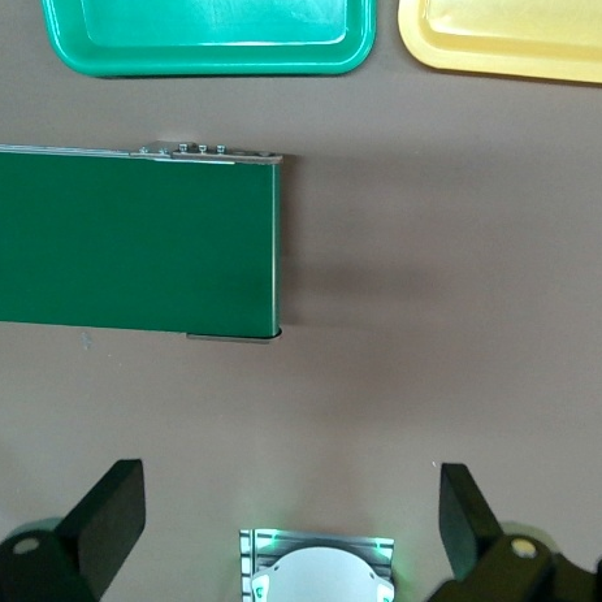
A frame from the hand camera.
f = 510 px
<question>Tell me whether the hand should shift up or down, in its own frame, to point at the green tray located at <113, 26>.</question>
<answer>The gripper should go up.</answer>
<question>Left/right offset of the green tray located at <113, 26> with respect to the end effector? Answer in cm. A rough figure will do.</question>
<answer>Probably 16 cm left.</answer>
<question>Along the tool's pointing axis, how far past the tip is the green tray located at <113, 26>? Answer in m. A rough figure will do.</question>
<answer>About 0.27 m, forward only.</answer>
